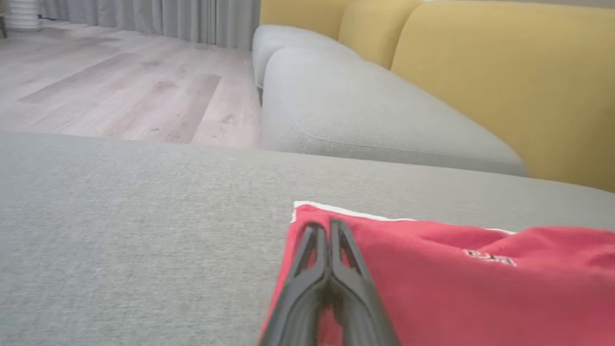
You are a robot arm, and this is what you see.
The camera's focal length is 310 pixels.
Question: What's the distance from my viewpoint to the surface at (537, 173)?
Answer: about 68.4 cm

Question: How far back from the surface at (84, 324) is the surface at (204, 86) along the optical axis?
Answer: about 179.6 cm

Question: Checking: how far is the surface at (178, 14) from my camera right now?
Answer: about 321.5 cm

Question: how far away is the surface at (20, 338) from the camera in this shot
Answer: about 13.5 cm

